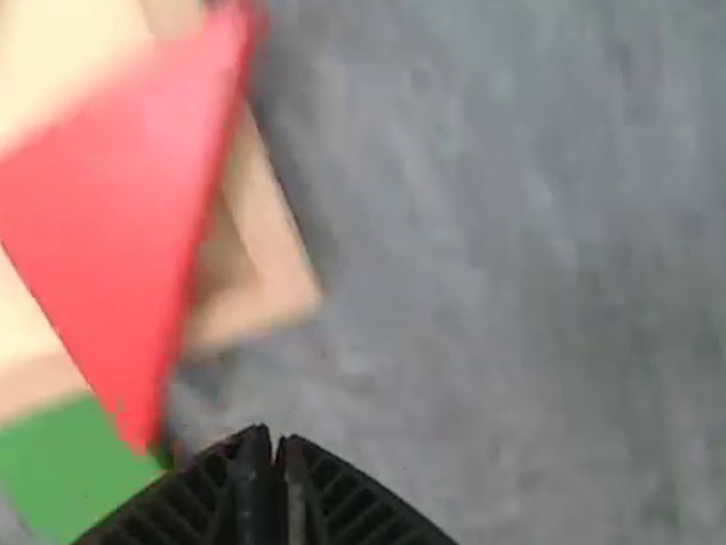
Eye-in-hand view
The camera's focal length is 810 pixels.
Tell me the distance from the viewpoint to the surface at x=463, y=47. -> About 163 mm.
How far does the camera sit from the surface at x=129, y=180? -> 146 mm or so.
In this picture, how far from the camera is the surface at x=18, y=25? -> Roughly 153 mm.
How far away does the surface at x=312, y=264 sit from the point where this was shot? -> Maybe 175 mm.
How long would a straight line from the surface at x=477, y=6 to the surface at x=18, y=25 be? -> 87 mm or so.
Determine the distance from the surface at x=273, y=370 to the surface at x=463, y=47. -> Estimated: 80 mm.
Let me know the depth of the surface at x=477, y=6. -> Approximately 160 mm.
